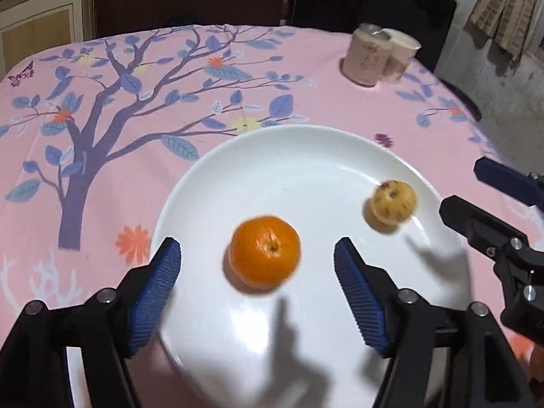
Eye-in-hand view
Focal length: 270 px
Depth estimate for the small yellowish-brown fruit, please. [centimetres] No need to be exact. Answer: Approx. 20 cm.
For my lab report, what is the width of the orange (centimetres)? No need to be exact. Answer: Approx. 5 cm.
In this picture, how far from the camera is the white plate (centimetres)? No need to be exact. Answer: Approx. 25 cm.
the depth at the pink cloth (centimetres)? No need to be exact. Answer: Approx. 23 cm.
